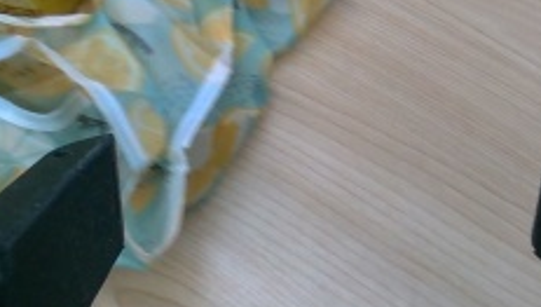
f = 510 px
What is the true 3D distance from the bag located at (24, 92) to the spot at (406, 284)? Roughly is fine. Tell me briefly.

As the crow flies, the bag located at (24, 92) to the spot at (406, 284) is 17 cm.

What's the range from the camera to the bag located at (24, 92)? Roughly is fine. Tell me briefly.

The bag located at (24, 92) lies at roughly 21 cm from the camera.

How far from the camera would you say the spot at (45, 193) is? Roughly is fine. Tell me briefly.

The camera sees the spot at (45, 193) at a depth of 7 cm.

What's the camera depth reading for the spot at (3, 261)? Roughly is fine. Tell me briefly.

From where the picture was taken, the spot at (3, 261) is about 6 cm away.

